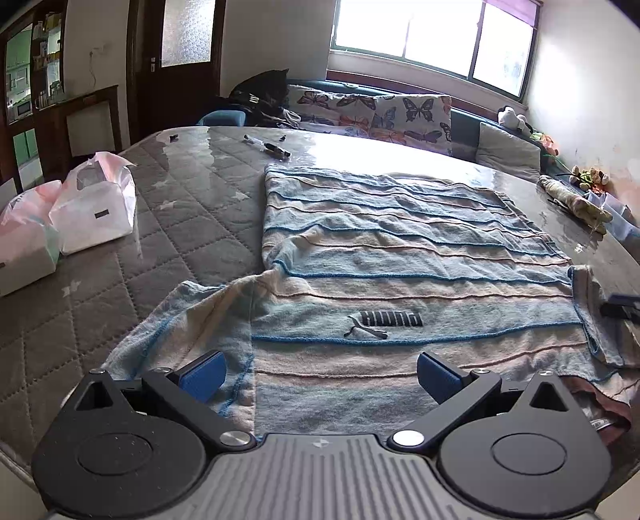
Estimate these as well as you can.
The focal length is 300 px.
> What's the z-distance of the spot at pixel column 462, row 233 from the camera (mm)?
Roughly 319 millimetres
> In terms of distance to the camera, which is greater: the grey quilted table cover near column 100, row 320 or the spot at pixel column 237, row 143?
The spot at pixel column 237, row 143
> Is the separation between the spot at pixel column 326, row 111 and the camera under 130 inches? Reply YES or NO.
YES
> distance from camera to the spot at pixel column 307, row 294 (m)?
Roughly 0.211 metres
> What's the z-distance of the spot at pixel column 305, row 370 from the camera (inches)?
Roughly 6.6 inches
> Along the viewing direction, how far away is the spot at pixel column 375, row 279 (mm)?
Roughly 236 millimetres
